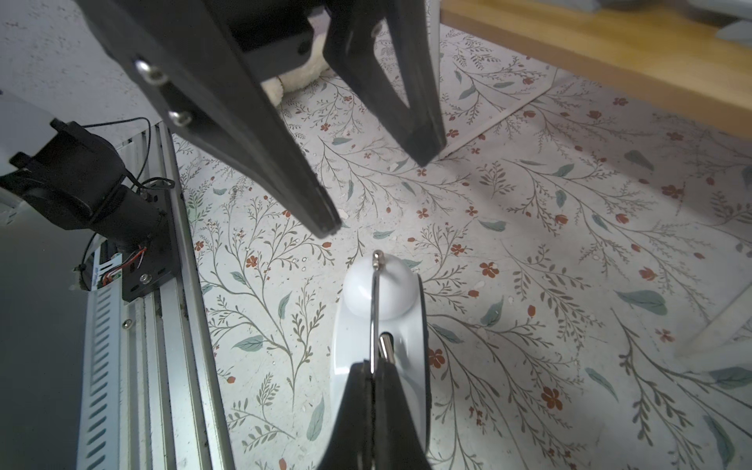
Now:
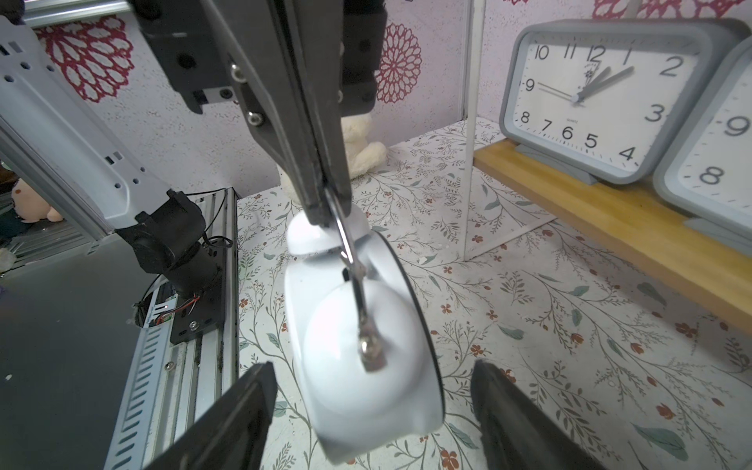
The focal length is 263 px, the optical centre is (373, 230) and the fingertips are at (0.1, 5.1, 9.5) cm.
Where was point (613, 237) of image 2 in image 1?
[626, 70]
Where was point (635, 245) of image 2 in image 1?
[654, 73]
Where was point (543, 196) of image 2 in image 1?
[533, 39]
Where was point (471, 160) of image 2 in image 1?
[437, 17]
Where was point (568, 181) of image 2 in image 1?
[564, 15]
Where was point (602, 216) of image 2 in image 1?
[611, 47]
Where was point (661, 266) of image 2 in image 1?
[690, 92]
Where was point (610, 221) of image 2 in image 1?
[620, 51]
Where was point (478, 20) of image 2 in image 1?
out of view
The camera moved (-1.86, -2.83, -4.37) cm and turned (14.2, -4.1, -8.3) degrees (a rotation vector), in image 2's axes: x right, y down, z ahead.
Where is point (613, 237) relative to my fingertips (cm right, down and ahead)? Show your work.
Same point in image 1: (626, 70)
Lens distortion: small, but non-square pixels can throw off triangulation
Depth ~ 18.6 cm
Right of the camera = (x - centre x) * depth / focal length = (613 - 373) * 18.6 / 263 = 17.0 cm
Down from the camera = (y - centre y) * depth / focal length = (237 - 230) * 18.6 / 263 = 0.5 cm
Offset = (right, down, depth) - fingertips = (17.0, 0.5, 18.6) - (0.1, 5.1, 9.5) = (16.9, -4.6, 9.1) cm
Between the fingers? no
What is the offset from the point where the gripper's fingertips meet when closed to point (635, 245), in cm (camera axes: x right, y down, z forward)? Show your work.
Same point in image 1: (654, 73)
Lens distortion: small, but non-square pixels can throw off triangulation
Depth ~ 17.8 cm
Right of the camera = (x - centre x) * depth / focal length = (635 - 373) * 17.8 / 263 = 17.7 cm
Down from the camera = (y - centre y) * depth / focal length = (245 - 230) * 17.8 / 263 = 1.0 cm
Offset = (right, down, depth) - fingertips = (17.7, 1.0, 17.8) - (0.1, 5.1, 9.5) = (17.6, -4.1, 8.3) cm
Between the fingers? no
